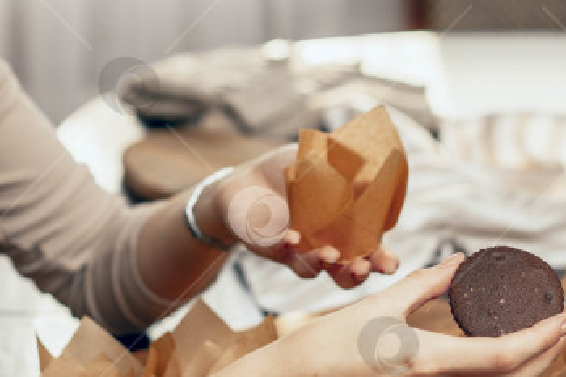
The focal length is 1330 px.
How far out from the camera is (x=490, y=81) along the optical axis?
7.25ft

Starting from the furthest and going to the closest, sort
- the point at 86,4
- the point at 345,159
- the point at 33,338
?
the point at 86,4 → the point at 33,338 → the point at 345,159

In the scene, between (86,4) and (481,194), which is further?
(86,4)

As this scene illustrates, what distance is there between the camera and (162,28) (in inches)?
153

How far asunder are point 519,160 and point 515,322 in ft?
2.92

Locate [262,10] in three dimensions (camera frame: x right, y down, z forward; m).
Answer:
(-0.06, -0.52, 3.91)

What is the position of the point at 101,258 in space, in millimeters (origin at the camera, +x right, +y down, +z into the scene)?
(-185, 70, 1374)

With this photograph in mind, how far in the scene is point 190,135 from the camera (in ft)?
6.10

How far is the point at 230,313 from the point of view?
1.38 meters

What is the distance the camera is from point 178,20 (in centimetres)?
389

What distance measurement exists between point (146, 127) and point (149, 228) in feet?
2.19

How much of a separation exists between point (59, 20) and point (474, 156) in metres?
2.32

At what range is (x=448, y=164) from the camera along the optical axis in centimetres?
152

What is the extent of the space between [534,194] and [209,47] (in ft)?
8.14

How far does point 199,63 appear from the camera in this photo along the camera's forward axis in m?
2.00

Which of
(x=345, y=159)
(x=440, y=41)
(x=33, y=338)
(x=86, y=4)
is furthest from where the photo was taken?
(x=86, y=4)

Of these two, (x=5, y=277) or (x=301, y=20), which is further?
(x=301, y=20)

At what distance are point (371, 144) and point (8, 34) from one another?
2965 mm

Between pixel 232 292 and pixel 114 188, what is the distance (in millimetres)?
360

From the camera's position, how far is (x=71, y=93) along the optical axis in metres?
3.93

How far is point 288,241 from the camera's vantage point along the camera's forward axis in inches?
43.9

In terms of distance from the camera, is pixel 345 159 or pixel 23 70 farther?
pixel 23 70

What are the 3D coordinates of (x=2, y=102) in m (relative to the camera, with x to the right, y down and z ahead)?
(-0.28, -0.09, 1.37)
